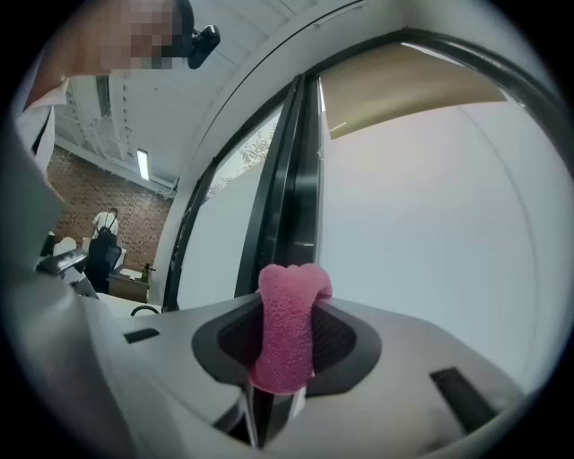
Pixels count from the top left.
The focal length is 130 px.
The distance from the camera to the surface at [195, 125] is 126 cm.
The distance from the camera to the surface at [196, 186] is 214 cm.
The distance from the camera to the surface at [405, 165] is 20 cm.
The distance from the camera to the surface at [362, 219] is 23 cm.
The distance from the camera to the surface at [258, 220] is 33 cm.
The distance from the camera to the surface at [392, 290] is 16 cm.
